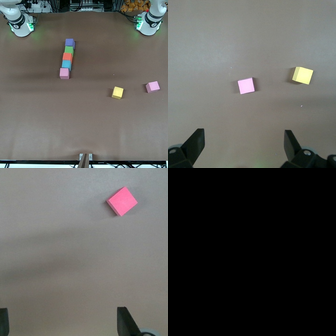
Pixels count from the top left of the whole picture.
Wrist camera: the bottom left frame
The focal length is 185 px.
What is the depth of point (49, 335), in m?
0.68
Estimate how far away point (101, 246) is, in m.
0.60
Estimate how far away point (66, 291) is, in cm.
63.7
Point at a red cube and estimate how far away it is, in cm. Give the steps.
Location: (122, 201)
Edges: (112, 209), (131, 194)
Size in the image = sqrt((131 - 112)**2 + (209 - 194)**2) = 24 px
Actual size ~ 6.5 cm
Depth = focal length * actual size / size in the image = 185 * 6.5 / 24 = 50.1 cm
